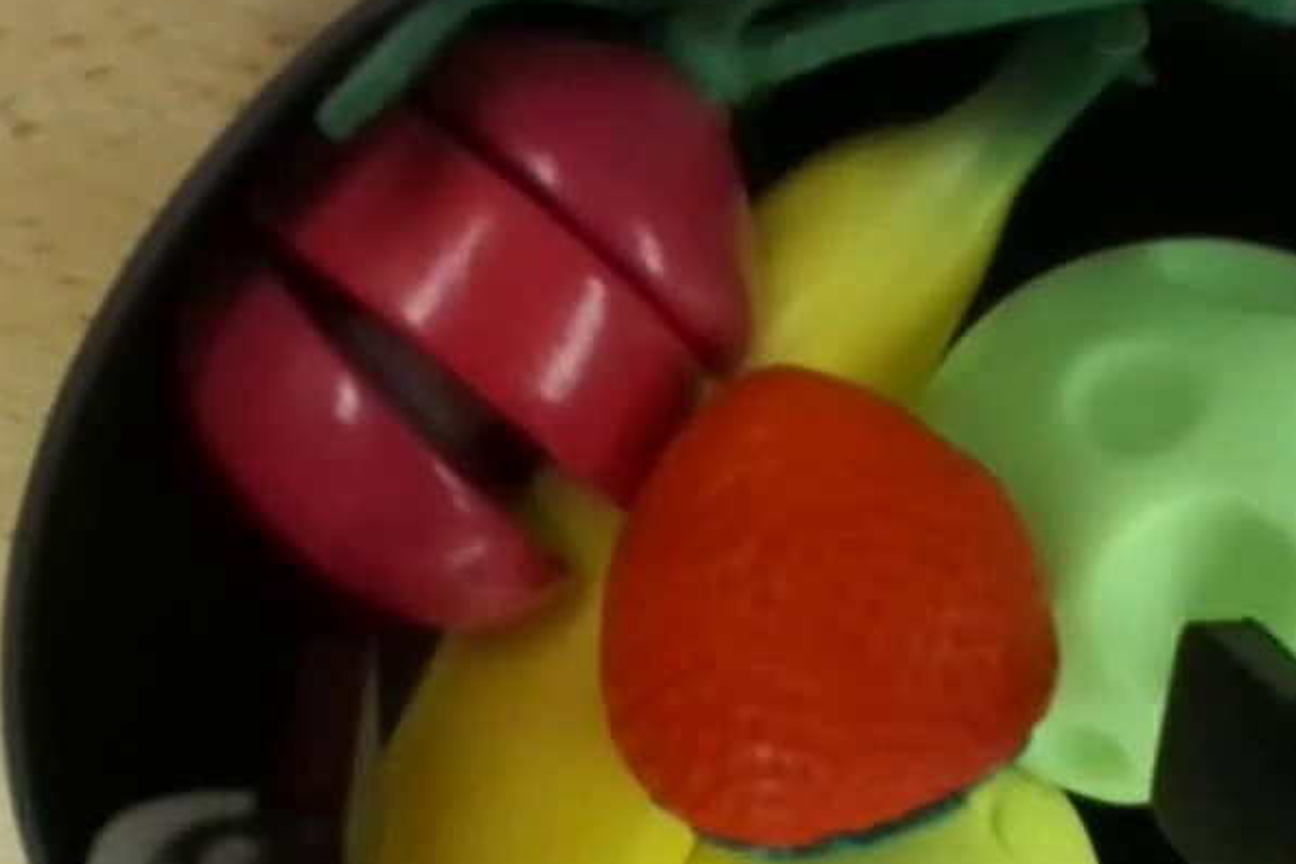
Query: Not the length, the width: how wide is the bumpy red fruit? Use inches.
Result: ~1.7 inches.
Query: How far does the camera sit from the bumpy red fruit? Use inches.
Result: ~5.9 inches.
